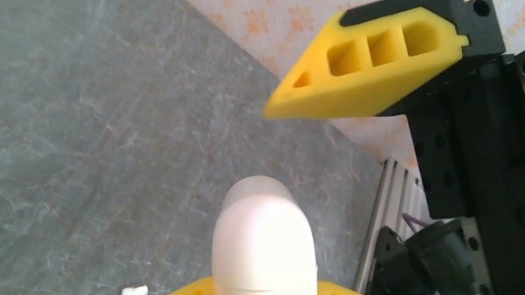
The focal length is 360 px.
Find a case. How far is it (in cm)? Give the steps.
Location: (264, 258)
Endpoints: (214, 280), (317, 280)
Apparent size = 317 - 214 = 103 px
True size ≈ 2.0 cm
Distance from the camera = focal length · true size / apparent size = 360 · 2.0 / 103 = 7.0 cm
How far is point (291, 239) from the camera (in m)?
0.067
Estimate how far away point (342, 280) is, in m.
0.468
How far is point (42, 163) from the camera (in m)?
0.350
